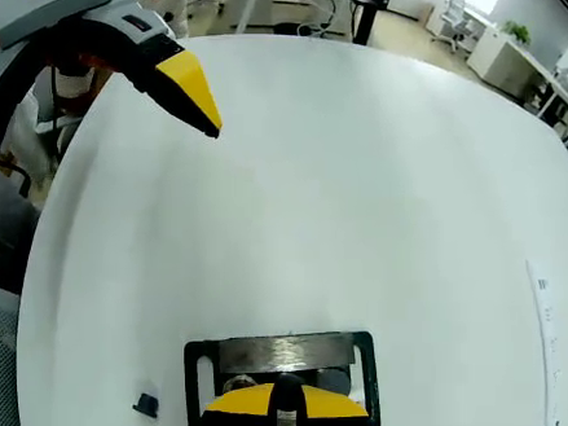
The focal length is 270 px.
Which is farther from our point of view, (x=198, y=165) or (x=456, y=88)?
(x=456, y=88)

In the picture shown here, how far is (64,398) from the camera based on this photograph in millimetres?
127

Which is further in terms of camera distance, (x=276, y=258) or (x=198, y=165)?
(x=198, y=165)

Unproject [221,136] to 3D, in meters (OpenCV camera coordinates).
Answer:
(-0.065, -0.082, 0.278)

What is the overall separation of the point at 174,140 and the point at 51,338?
9.06 inches

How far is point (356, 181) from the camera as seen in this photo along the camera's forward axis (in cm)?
26.4

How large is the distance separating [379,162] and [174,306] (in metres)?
0.246

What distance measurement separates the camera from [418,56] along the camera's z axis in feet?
7.565

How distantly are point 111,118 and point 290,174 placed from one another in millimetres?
244

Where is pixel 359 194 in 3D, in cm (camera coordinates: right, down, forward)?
(7.2, -1.8, 25.6)

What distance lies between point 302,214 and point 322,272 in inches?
2.15

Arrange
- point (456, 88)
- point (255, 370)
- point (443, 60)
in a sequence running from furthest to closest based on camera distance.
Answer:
point (443, 60) > point (456, 88) > point (255, 370)

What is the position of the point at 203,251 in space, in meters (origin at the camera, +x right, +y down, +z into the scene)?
(-0.064, 0.030, 0.209)

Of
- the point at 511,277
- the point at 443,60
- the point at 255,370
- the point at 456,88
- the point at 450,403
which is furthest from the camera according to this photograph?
the point at 443,60

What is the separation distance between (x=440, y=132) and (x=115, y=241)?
0.421 meters

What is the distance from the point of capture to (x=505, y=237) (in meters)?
0.260

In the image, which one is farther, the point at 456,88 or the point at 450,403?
the point at 456,88

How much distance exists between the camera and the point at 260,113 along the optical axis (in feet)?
0.999

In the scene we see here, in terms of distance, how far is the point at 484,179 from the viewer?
307 millimetres

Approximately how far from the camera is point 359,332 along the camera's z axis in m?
0.183

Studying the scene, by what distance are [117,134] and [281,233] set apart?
23.1 cm

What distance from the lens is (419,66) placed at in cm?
46.8

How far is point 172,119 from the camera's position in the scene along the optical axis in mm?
289
